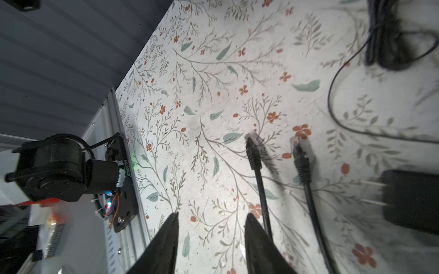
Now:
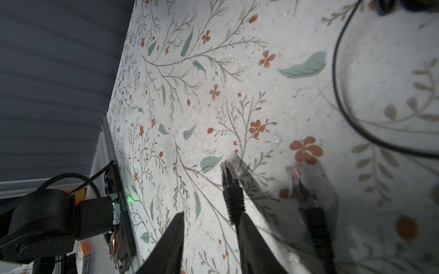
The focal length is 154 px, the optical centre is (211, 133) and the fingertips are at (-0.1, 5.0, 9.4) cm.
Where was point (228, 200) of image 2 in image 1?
[251, 154]
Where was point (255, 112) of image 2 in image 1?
[273, 107]
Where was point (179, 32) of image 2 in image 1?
[218, 42]
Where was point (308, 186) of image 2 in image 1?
[302, 147]
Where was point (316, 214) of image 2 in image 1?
[304, 160]
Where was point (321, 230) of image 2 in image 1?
[306, 168]
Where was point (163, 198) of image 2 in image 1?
[180, 163]
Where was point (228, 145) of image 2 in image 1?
[249, 126]
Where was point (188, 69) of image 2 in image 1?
[222, 70]
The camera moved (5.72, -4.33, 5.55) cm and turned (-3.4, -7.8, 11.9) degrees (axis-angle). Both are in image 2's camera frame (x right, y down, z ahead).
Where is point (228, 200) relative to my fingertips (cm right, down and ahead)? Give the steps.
Match in image 1: (251, 154)
Lens distortion: small
With the camera's turn undone = (251, 154) rotated by (3.4, 7.8, -11.9) degrees = (277, 134)
Disparity in y = 134 - 200 = -66 px
Pixels from centre = 134 - 133 = 1 px
Depth = (focal length × move down - pixels from centre × move ahead) / disparity = (154 × (-4.33) - 1 × 5.55) / (-66) = (-666.82 - 5.55) / (-66) = -672.37 / (-66) = 10.2 cm
Right of the camera ≈ 1.1 cm
Down from the camera ≈ 4.1 cm
Offset = (right, down, depth) - fingertips = (1.1, 4.1, 10.2) - (-0.1, 5.0, 9.4) = (1.2, -0.9, 0.8) cm
Would closing now pinch that exact spot? maybe
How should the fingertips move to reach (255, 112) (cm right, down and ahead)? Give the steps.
Match in image 1: (273, 107)
Lens distortion: small
With the camera's turn undone = (273, 107) rotated by (3.4, 7.8, -11.9) degrees = (291, 80)
Disparity in x = 291 - 255 = 36 px
Pixels from centre = 291 - 211 = 80 px
Depth = (focal length × move right - pixels from centre × move ahead) / disparity = (154 × 5.72 - 80 × 5.55) / 36 = (880.88 - 444) / 36 = 436.88 / 36 = 12.1 cm
Right of the camera ≈ 3.4 cm
Down from the camera ≈ -1.5 cm
Offset = (right, down, depth) - fingertips = (3.4, -1.5, 12.1) - (-0.1, 5.0, 9.4) = (3.5, -6.5, 2.7) cm
Would closing now pinch that exact spot? no
